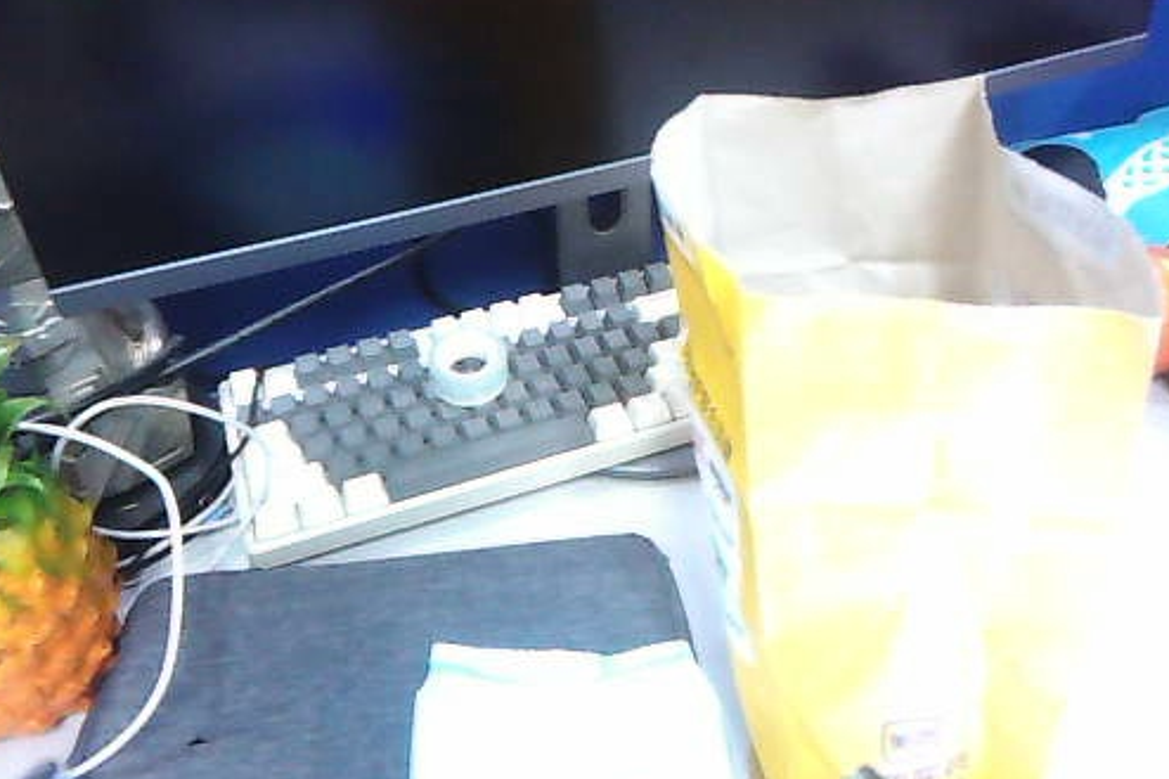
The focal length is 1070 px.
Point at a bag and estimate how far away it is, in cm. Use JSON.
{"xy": [924, 316], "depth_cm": 26.4}
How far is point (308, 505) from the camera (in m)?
0.578
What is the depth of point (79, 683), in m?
0.495
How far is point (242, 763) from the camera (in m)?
0.464
